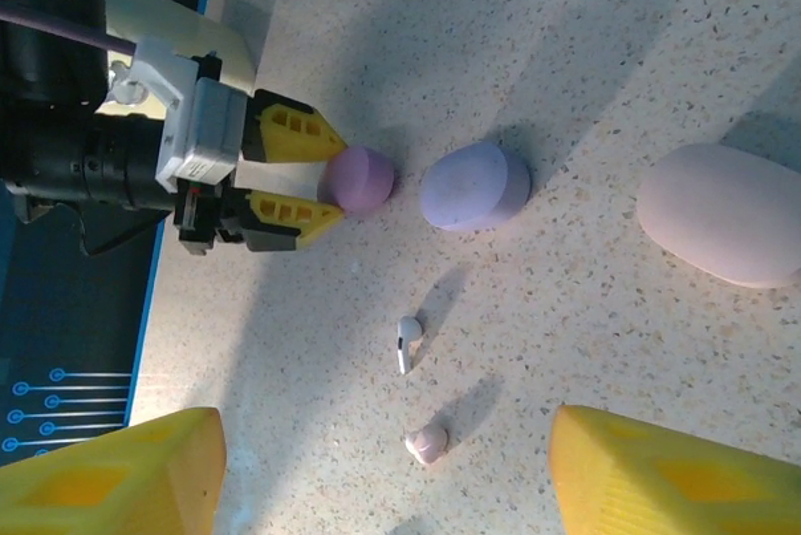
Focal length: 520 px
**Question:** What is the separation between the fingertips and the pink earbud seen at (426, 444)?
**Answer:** 19.4 centimetres

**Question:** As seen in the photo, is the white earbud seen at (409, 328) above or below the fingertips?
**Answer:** above

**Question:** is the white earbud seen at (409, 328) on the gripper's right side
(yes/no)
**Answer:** yes

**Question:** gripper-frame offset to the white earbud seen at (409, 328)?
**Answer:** right by 1.5 centimetres, then down by 10.5 centimetres, then forward by 17.8 centimetres

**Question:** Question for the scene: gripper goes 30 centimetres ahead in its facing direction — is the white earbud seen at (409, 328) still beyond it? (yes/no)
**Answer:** no

